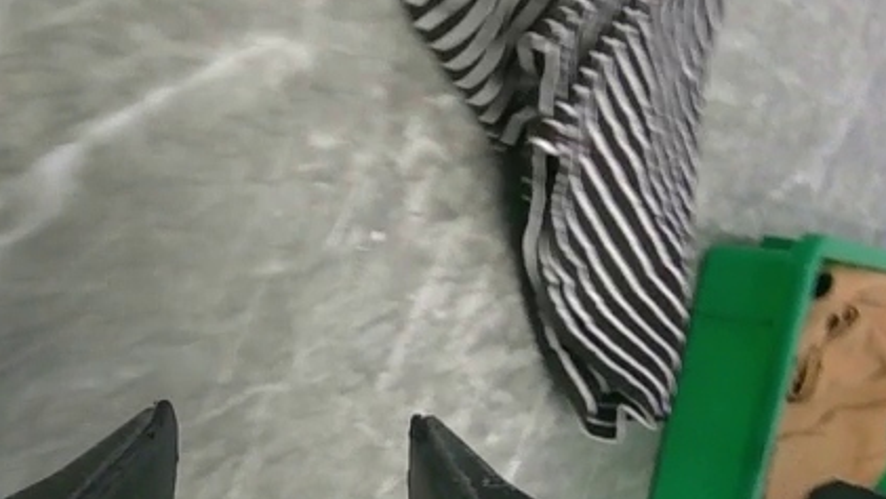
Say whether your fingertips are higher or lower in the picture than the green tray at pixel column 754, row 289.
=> Lower.
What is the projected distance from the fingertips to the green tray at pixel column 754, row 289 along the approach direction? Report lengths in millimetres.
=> 218 millimetres.
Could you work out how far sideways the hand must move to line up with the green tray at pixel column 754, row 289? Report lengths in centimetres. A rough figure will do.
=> 23 centimetres to the right.
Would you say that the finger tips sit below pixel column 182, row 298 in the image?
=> Yes.
